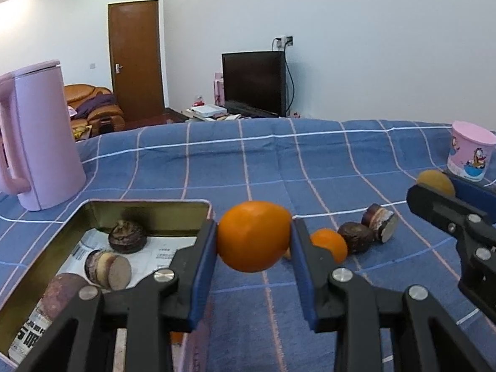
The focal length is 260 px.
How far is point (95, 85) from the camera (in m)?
3.39
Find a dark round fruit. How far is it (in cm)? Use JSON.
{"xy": [359, 237], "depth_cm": 21.8}
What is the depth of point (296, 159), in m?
0.40
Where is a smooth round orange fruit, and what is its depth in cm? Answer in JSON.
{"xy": [254, 231], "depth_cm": 10.7}
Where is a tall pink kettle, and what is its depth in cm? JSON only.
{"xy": [34, 127], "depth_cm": 26.2}
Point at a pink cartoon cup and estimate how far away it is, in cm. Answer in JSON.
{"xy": [473, 144], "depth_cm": 31.6}
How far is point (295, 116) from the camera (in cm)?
163.6
